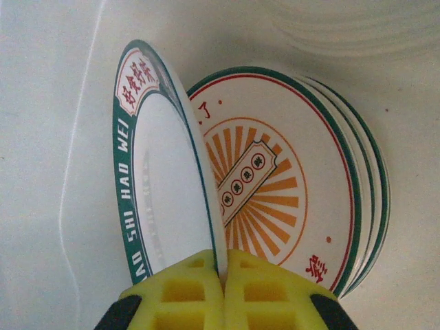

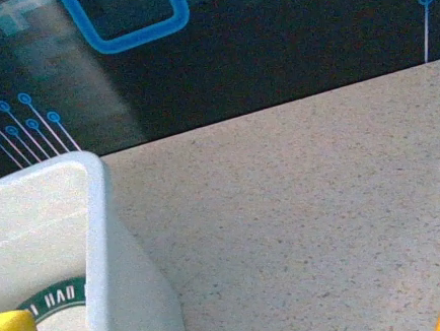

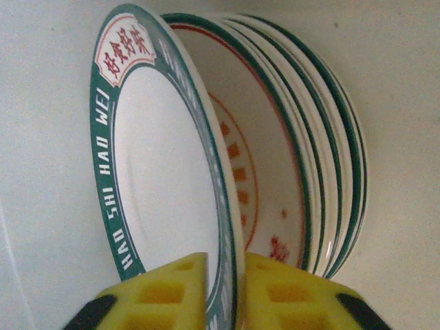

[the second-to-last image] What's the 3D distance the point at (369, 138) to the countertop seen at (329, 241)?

The distance is about 14.0 cm.

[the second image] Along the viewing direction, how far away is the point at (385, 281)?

33.4 cm, roughly.

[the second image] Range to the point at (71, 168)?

It's about 29.1 cm away.

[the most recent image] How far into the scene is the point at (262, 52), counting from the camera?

11.2 cm from the camera.

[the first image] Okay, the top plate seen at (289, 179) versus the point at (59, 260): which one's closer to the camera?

The top plate seen at (289, 179) is in front.

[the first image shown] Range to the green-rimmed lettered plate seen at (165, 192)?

I'd estimate 17.1 cm.

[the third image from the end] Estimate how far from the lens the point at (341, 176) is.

Estimated at 14.1 cm.

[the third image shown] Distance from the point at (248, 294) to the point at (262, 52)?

The distance is about 9.2 cm.

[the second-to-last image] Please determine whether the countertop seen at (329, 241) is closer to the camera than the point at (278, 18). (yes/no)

Yes

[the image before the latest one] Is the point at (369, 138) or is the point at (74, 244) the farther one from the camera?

I think the point at (369, 138).

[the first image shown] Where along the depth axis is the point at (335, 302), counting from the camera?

Roughly 6.1 cm from the viewpoint.

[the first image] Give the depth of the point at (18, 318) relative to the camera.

Its depth is about 16.4 cm.

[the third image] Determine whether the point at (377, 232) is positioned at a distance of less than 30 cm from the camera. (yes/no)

Yes

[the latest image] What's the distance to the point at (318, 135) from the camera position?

Its depth is about 11.1 cm.

